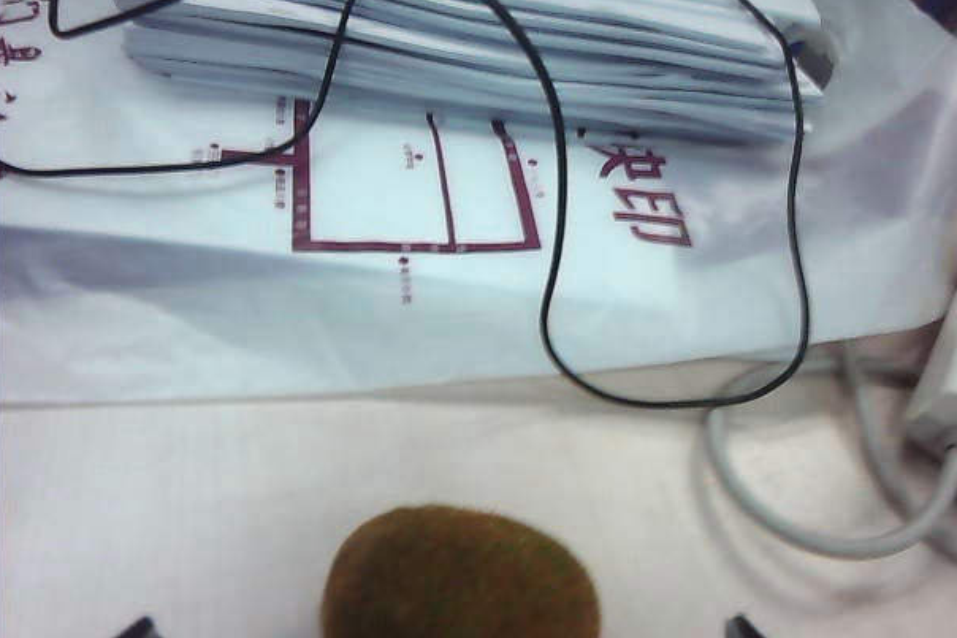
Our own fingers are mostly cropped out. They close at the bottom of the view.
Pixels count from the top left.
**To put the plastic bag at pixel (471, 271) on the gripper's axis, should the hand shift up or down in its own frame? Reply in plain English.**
Move the gripper down.

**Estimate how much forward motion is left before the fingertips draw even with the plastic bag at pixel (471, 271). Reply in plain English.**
18.5 centimeters ahead.

